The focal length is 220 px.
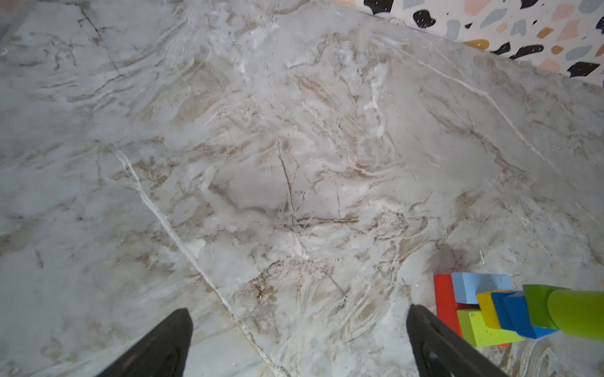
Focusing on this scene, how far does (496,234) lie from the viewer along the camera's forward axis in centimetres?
31.0

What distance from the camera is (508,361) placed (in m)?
0.252

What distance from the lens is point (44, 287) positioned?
0.193 metres

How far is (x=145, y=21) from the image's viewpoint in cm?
31.2

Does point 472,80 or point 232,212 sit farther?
point 472,80

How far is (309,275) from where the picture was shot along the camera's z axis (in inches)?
9.50

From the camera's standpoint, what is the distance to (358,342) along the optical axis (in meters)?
0.228

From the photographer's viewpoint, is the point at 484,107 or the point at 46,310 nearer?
the point at 46,310

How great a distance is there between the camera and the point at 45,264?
199 mm

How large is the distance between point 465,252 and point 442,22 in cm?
43.1

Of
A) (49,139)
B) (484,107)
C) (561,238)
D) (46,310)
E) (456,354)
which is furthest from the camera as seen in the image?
(484,107)

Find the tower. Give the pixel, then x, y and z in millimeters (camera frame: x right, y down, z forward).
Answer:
(498,312), at (185, 108, 202)

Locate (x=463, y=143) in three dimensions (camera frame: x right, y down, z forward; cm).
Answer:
(26.1, -6.8, 35.7)

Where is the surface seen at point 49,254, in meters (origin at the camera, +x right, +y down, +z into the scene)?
(-0.235, 0.057, 0.202)

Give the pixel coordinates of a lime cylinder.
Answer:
[582,315]

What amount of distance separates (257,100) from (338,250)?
0.701 ft

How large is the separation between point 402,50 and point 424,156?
7.93 inches

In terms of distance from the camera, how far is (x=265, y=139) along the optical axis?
287mm

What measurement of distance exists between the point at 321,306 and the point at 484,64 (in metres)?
0.527
